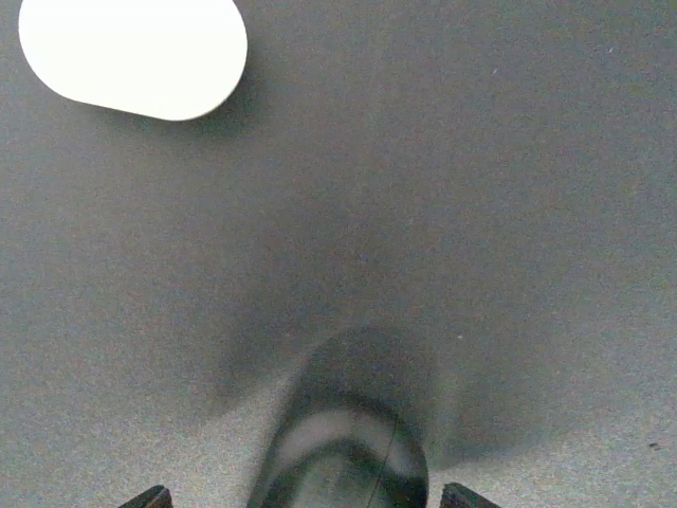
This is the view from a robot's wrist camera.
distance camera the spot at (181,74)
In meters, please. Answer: 0.117 meters
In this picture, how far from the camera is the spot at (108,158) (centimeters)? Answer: 13.6 centimeters
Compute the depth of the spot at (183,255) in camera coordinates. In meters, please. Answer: 0.132 meters
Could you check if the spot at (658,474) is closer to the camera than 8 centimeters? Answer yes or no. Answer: no
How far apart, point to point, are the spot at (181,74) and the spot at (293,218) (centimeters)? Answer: 4.9 centimeters
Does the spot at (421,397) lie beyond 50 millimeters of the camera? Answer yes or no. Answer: yes
